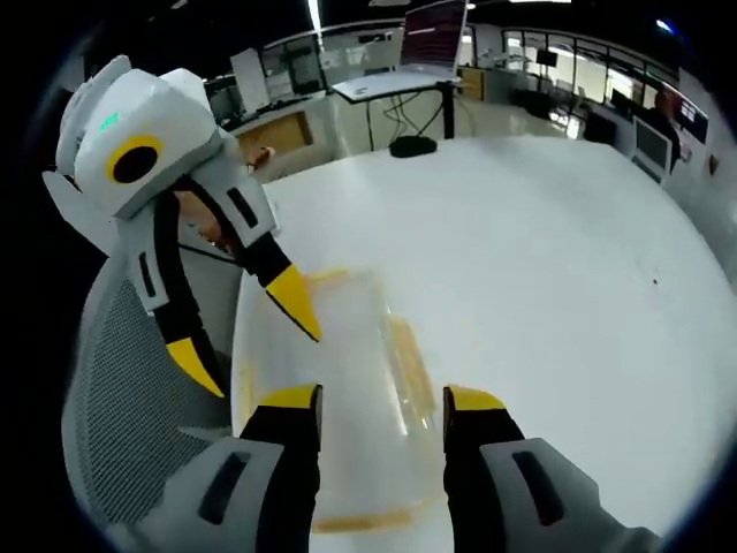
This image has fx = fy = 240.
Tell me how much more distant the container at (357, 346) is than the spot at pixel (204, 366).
4.2 in
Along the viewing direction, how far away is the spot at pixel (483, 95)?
123.6 in
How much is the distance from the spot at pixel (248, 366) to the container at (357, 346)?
4.8 in
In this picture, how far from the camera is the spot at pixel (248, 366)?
8.7 in
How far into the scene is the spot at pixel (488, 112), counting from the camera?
111.4 in
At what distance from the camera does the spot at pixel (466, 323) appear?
8.5 in
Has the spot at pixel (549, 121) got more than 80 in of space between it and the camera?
yes
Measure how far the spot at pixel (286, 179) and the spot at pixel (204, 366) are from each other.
18.4 in
